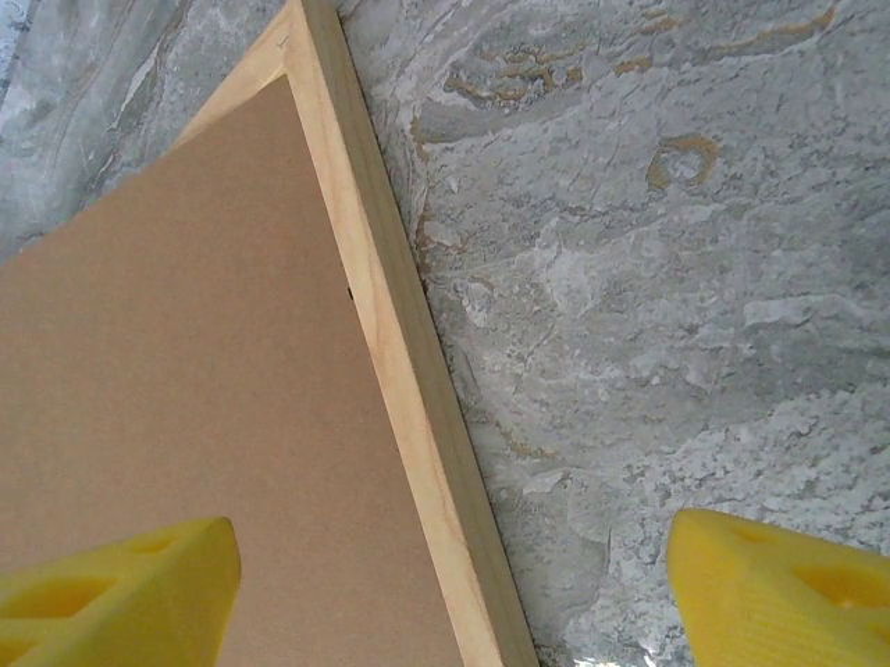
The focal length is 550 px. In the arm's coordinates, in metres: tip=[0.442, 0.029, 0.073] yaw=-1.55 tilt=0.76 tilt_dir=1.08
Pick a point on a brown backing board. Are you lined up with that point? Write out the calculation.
Brown backing board: pixel (187, 371)
Where the gripper would land, going straight down: (594, 455)
Gap right in the image: about -0.152 m
Gap up in the image: about 0.011 m
Image right, in the arm's axes = (cos(yaw), sin(yaw)) = (cos(-1.55), sin(-1.55)) = (0.021, -1.000)
Image up, in the arm's axes = (-sin(yaw), cos(yaw)) = (1.000, 0.021)
Move = gap right * image right + gap up * image up = -0.152 * (0.021, -1.000) + 0.011 * (1.000, 0.021) = (0.008, 0.152) m
Target = tip + move = (0.442, 0.029) + (0.008, 0.152) = (0.450, 0.181) m
Distance to move = sqrt(0.008^2 + 0.152^2) = 0.152 m
Lined up (within 0.02 m)? 0.152 >= 0.02, so no
